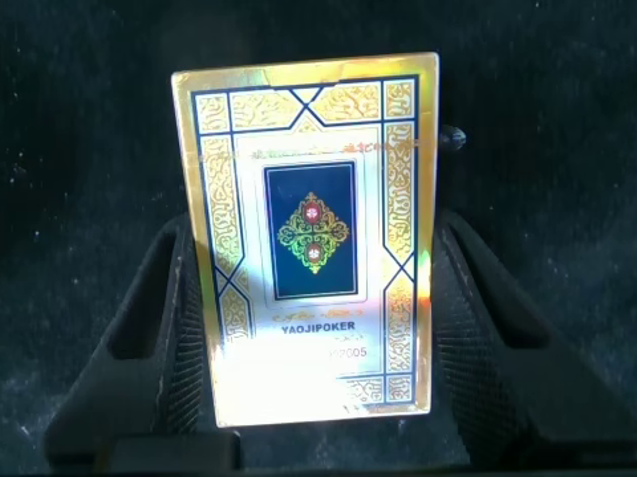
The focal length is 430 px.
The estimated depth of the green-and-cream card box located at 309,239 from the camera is 9.7 centimetres.
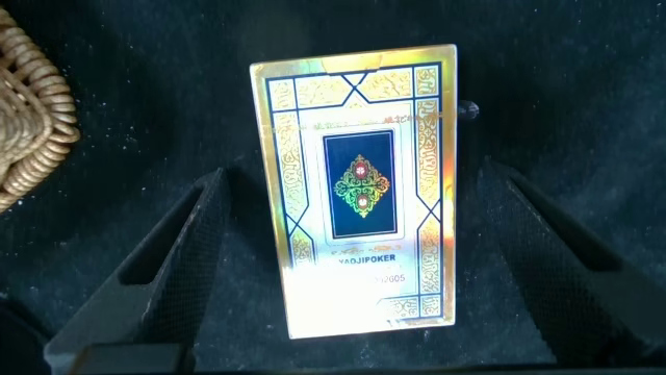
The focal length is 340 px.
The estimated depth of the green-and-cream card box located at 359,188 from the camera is 10.1 centimetres.
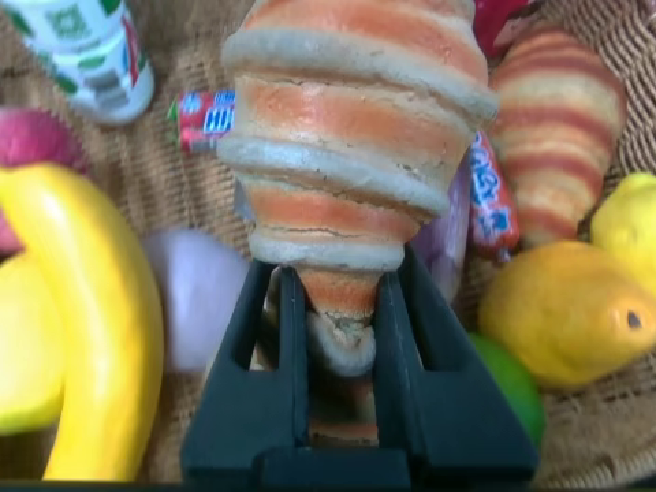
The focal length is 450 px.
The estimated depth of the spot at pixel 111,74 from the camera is 21.6 centimetres.
